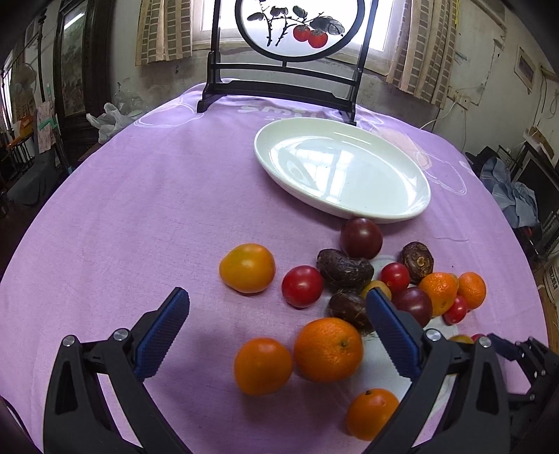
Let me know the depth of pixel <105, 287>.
around 0.139 m
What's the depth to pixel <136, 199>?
around 0.208 m
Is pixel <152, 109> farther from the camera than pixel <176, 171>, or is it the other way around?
pixel <152, 109>
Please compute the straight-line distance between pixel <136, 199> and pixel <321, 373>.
around 0.246 m
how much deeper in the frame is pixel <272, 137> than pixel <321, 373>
around 0.198 m
